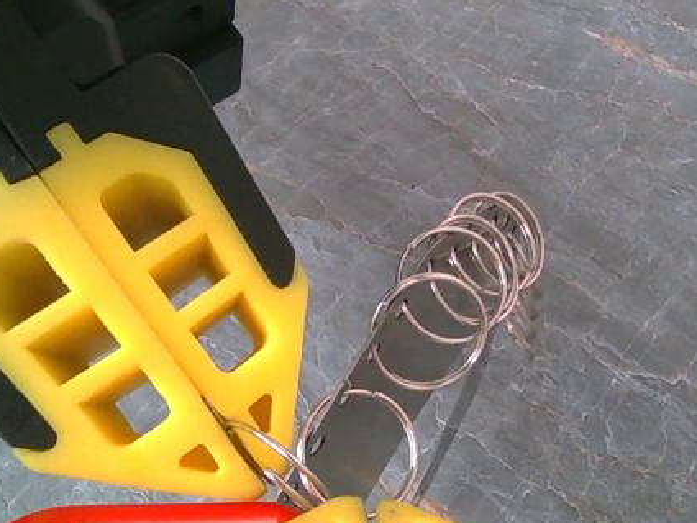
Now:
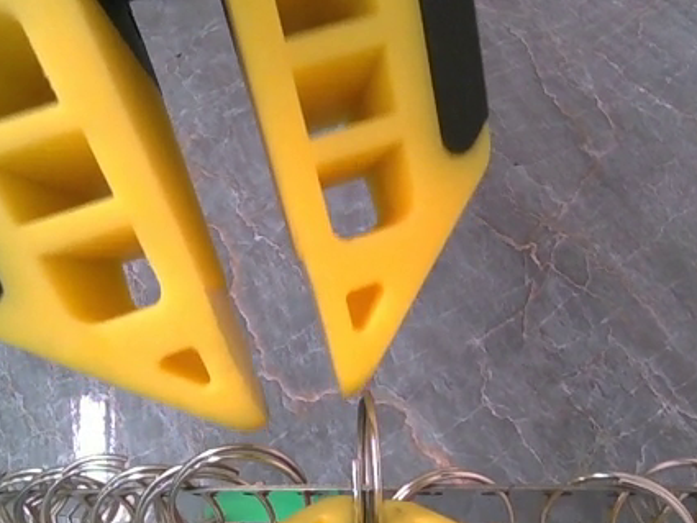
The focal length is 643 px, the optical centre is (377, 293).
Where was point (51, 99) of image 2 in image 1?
moved
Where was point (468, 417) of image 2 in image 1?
[429, 446]
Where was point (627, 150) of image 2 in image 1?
[514, 140]
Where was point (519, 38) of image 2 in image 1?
[385, 69]
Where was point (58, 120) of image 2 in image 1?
moved
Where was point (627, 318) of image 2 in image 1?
[557, 300]
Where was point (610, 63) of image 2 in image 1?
[477, 65]
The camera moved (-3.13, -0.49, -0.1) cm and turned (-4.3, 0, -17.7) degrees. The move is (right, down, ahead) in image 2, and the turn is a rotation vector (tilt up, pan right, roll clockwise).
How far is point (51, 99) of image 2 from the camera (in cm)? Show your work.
In image 1: it moved, so can't triangulate
Estimated depth ≈ 7.8 cm
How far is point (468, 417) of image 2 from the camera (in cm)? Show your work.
In image 1: (429, 446)
Lens distortion: small
With the camera's turn undone = (429, 446) rotated by (4.3, 0, 17.7) degrees = (387, 405)
Parallax in x = 387 - 468 = -81 px
Pixels from centre = 387 - 377 = 10 px
Depth = (focal length × move right - pixels from centre × move ahead) / parallax = (643 × (-3.13) - 10 × (-0.1)) / (-81) = (-2012.59 - (-1)) / (-81) = -2011.59 / (-81) = 24.8 cm
